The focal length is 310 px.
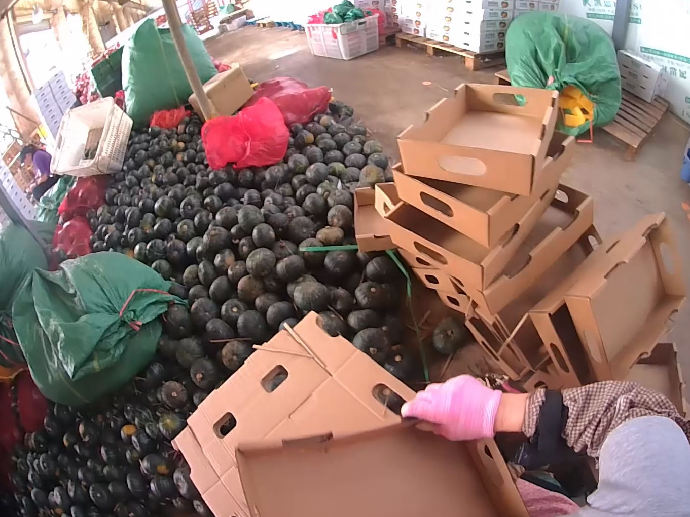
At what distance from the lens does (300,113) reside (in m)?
1.61

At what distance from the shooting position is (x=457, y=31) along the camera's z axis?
1.87 meters

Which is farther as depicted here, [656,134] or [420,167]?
[656,134]

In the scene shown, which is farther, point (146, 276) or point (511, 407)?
point (146, 276)

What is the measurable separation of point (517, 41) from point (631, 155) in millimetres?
929

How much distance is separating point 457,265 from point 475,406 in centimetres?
23.7

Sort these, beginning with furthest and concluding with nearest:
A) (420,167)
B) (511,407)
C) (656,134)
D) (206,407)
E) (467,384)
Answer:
1. (656,134)
2. (206,407)
3. (420,167)
4. (467,384)
5. (511,407)

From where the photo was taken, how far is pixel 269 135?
1384 millimetres

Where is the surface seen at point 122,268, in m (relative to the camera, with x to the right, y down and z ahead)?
(-0.830, 0.058, 0.937)

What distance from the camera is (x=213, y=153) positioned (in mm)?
1349

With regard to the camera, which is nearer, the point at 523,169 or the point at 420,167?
the point at 523,169

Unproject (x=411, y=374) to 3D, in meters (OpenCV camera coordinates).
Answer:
(0.164, 0.309, 0.766)

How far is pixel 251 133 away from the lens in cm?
139.5

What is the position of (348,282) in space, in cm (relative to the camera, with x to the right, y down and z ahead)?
(1.1, 7.4, 95.1)

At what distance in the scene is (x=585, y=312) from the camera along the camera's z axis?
385 mm

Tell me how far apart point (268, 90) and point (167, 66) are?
0.98 meters

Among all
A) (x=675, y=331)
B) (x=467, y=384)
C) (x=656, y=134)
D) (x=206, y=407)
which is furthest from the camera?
(x=656, y=134)

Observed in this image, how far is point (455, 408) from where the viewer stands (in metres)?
0.32

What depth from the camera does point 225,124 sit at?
1.34 metres

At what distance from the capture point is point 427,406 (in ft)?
1.09

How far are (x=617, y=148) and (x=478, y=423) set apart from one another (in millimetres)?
1637

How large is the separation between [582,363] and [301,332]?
0.55m

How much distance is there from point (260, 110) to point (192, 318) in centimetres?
104.8
